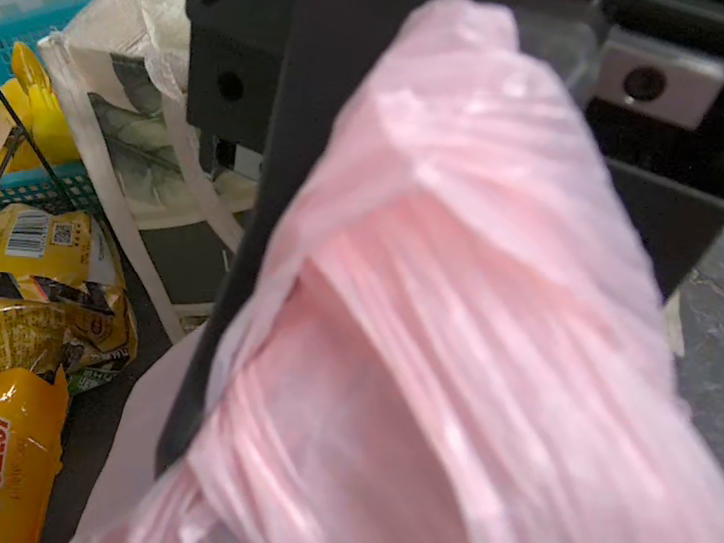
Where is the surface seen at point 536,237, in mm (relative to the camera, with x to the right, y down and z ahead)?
(16, -3, 73)

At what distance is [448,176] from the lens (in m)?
0.073

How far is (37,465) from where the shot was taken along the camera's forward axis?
1.192 feet

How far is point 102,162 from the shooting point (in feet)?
1.048

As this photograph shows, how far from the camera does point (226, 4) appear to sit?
122 millimetres

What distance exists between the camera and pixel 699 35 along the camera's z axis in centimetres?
11.5

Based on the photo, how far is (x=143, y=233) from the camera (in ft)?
1.146

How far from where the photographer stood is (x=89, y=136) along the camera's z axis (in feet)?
1.007

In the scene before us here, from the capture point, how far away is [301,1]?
0.314 feet

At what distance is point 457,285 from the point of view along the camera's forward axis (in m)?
0.070

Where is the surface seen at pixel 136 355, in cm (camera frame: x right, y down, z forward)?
(-17.0, 6.0, 48.1)

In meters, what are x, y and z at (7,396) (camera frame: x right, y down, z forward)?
(-0.217, 0.073, 0.374)
